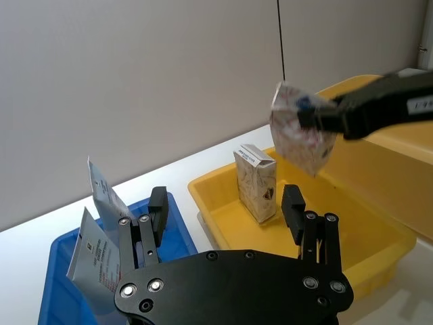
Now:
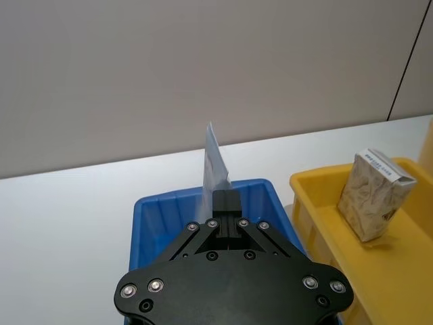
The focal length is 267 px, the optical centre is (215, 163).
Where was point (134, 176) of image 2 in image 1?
[61, 220]
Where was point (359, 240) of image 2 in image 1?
[257, 222]
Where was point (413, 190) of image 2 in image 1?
[293, 169]
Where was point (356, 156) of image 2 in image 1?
[234, 153]
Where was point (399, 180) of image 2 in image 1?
[261, 164]
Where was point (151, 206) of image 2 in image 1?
[68, 241]
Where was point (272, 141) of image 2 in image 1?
[188, 157]
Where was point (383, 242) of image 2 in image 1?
[277, 219]
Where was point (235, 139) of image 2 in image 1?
[155, 164]
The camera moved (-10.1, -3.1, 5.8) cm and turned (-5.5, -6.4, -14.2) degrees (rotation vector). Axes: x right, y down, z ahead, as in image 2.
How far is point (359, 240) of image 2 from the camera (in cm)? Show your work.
Same point in image 1: (257, 222)
Lens distortion: small
Corrected for the turn = (257, 222) rotated by (5.5, 6.4, 14.2) degrees = (274, 209)
Shift in x = 274 - 359 = -85 px
Pixels from centre = 274 - 215 = 59 px
Depth = (focal length * move right - pixels from centre * move ahead) / shift = (267 * (-10.1) - 59 * 5.8) / (-85) = (-2696.7 - 342.2) / (-85) = -3038.9 / (-85) = 35.8 cm
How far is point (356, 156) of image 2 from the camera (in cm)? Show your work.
Same point in image 1: (234, 153)
Lens distortion: small
Corrected for the turn = (234, 153) rotated by (5.5, 6.4, 14.2) degrees = (269, 136)
Shift in x = 269 - 356 = -87 px
Pixels from centre = 269 - 215 = 54 px
Depth = (focal length * move right - pixels from centre * move ahead) / shift = (267 * (-10.1) - 54 * 5.8) / (-87) = (-2696.7 - 313.2) / (-87) = -3009.9 / (-87) = 34.6 cm
